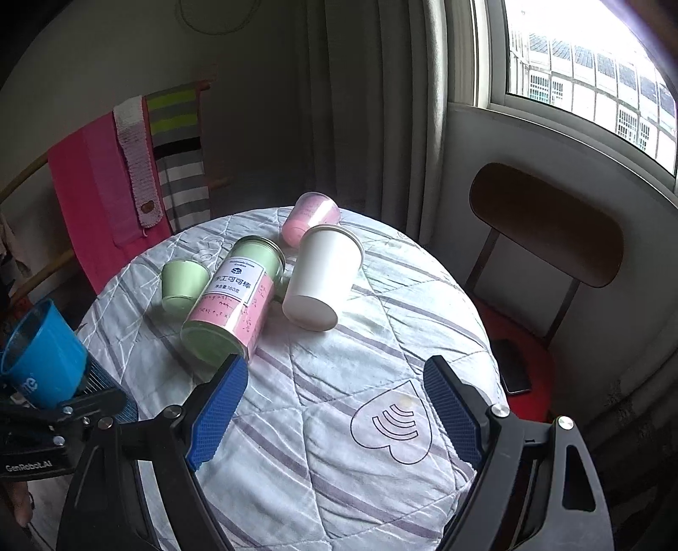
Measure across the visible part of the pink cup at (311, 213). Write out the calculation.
Physical span ~ 8.6 cm
Endpoints: (281, 233), (333, 200)
Span in pixels = sqrt((333 - 281)**2 + (233 - 200)**2) = 62 px
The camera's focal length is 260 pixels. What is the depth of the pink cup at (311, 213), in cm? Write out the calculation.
Depth = focal length * physical span / span in pixels = 260 * 8.6 / 62 = 36.1 cm
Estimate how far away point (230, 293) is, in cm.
20.5
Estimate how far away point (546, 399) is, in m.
0.407
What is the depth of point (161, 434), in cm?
5.9
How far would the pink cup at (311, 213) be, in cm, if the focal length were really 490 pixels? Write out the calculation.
Depth = focal length * physical span / span in pixels = 490 * 8.6 / 62 = 68.0 cm
